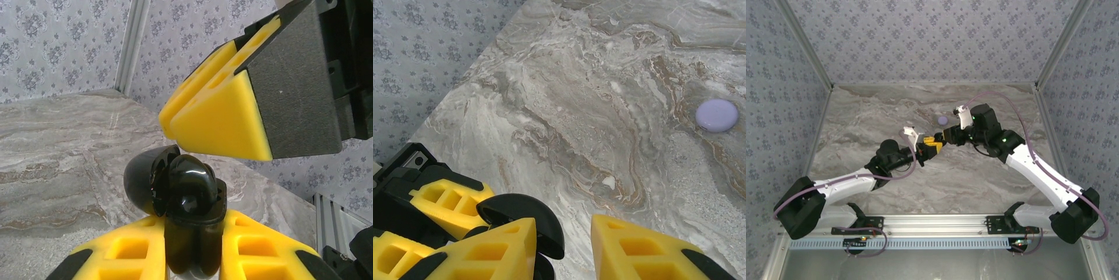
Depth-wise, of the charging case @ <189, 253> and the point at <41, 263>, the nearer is the charging case @ <189, 253>.
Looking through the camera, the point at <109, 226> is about 34 cm away.
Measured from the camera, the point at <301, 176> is 64 cm away.
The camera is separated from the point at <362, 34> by 8 cm.
